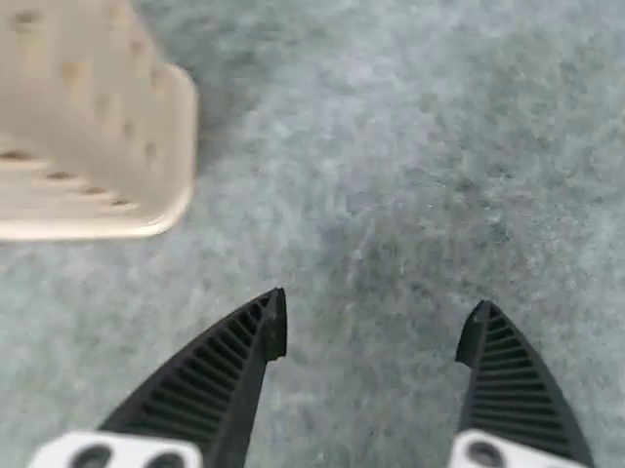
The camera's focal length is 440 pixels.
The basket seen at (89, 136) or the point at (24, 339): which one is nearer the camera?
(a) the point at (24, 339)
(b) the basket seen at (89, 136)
(b) the basket seen at (89, 136)
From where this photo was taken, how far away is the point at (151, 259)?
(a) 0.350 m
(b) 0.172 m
(b) 0.172 m
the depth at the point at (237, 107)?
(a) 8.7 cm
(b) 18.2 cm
(b) 18.2 cm
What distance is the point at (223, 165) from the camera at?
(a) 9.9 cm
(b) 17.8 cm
(b) 17.8 cm
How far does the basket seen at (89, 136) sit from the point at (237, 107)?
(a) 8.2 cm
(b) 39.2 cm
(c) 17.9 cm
(a) 8.2 cm
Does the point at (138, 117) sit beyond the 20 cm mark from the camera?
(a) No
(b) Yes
(a) No
